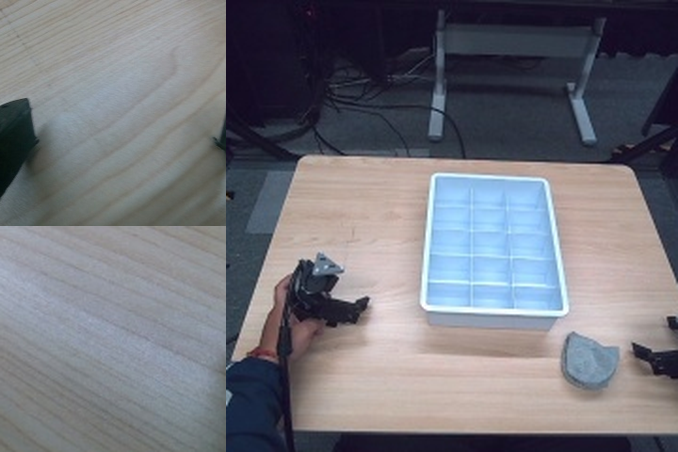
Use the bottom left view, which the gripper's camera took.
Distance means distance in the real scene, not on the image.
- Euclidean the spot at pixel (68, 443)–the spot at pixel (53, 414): 0.8 centimeters.
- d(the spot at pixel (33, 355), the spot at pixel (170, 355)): 3.9 centimeters.
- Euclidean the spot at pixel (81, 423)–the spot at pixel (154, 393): 2.1 centimeters.
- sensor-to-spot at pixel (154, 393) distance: 10.1 centimeters.
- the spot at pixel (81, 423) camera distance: 9.5 centimeters.
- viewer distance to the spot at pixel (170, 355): 10.6 centimeters.
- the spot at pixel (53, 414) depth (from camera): 9.5 centimeters.
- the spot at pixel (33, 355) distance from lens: 10.0 centimeters.
